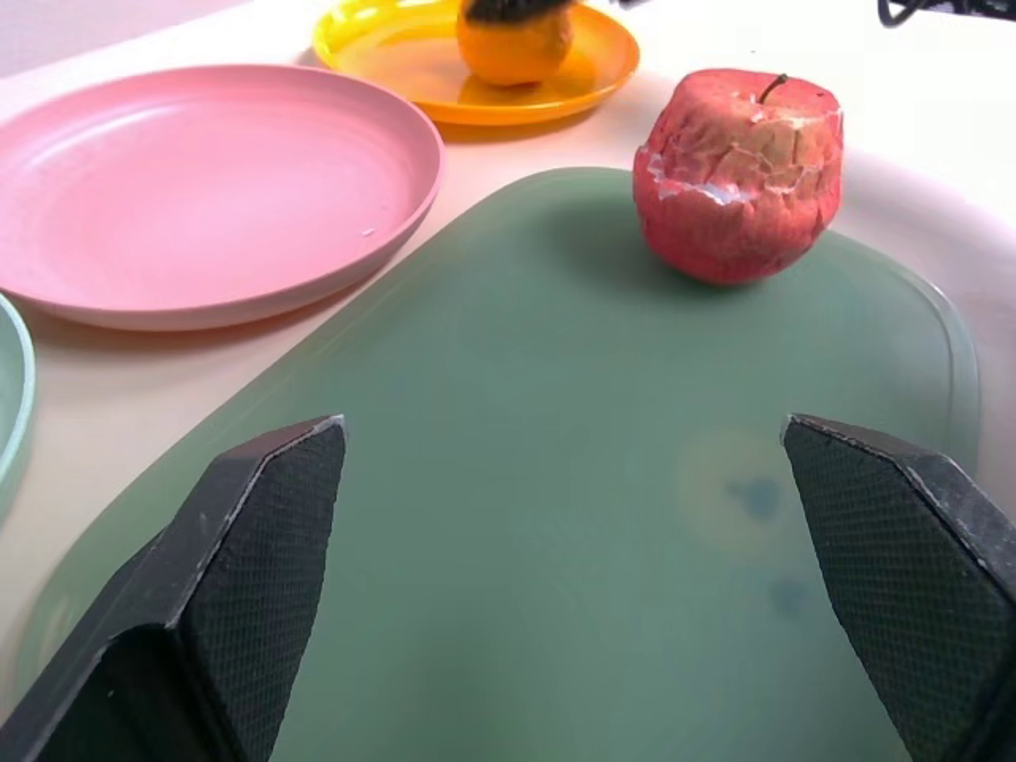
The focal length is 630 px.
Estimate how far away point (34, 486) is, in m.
0.179
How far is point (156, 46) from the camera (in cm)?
40.1
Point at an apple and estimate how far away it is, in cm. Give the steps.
Location: (737, 172)
Endpoints: (731, 285), (743, 70)
Size in the image = sqrt((743 - 731)^2 + (285 - 70)^2) = 215 px
Real size ≈ 7.9 cm
Distance from the camera = focal length * real size / size in the image = 630 * 7.9 / 215 = 23.1 cm
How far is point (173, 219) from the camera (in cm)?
27.1
